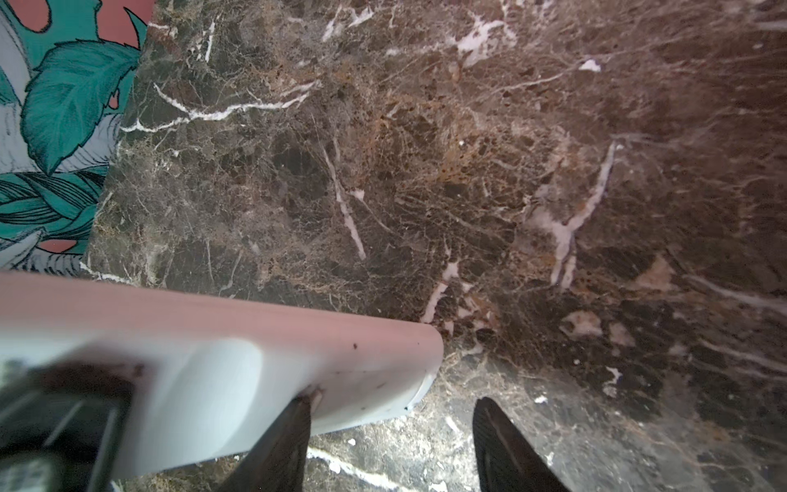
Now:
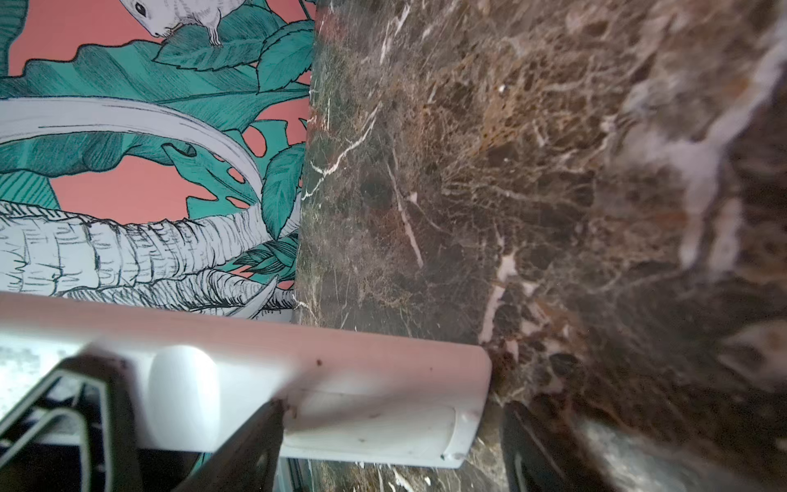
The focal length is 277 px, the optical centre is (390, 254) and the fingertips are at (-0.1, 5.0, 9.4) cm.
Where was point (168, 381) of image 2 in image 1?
[194, 383]
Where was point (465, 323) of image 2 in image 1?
[408, 309]
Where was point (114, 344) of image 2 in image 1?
[131, 344]
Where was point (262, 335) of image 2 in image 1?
[306, 326]
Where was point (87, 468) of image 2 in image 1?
out of view
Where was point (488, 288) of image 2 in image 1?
[434, 284]
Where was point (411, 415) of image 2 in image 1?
[400, 383]
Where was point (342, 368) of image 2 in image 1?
[370, 349]
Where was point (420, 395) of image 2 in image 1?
[410, 367]
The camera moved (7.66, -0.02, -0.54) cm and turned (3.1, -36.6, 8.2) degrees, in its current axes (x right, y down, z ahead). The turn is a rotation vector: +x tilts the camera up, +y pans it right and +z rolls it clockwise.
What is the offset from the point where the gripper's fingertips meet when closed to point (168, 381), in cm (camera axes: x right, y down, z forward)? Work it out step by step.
In image 1: (194, 383)
Lens distortion: small
With the camera's turn undone = (194, 383) rotated by (-3.1, 36.6, -8.2) degrees = (411, 389)
Shift in x = 411 - 168 = 243 px
Pixels from centre = 411 - 390 = 21 px
Depth = (focal length × move right - pixels from centre × move ahead) / shift = (277 × 7.66 - 21 × (-0.54)) / 243 = (2121.82 - (-11.34)) / 243 = 2133.16 / 243 = 8.8 cm
Right of the camera ≈ -7.1 cm
Down from the camera ≈ 3.7 cm
From the fingertips = (right, down, depth) - fingertips = (-7.1, 3.7, 8.8) - (-0.1, 5.0, 9.4) = (-7.0, -1.3, -0.6) cm
Between the fingers? no
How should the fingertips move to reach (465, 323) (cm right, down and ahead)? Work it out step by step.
In image 1: (408, 309)
Lens distortion: small
With the camera's turn undone = (408, 309) rotated by (-3.1, 36.6, -8.2) degrees = (640, 326)
Shift in x = 640 - 465 = 175 px
Pixels from centre = 640 - 390 = 250 px
Depth = (focal length × move right - pixels from centre × move ahead) / shift = (277 × 7.66 - 250 × (-0.54)) / 175 = (2121.82 - (-135)) / 175 = 2256.82 / 175 = 12.9 cm
Right of the camera ≈ 3.5 cm
Down from the camera ≈ 3.0 cm
From the fingertips = (right, down, depth) - fingertips = (3.5, 3.0, 12.9) - (-0.1, 5.0, 9.4) = (3.6, -2.0, 3.5) cm
Between the fingers? no
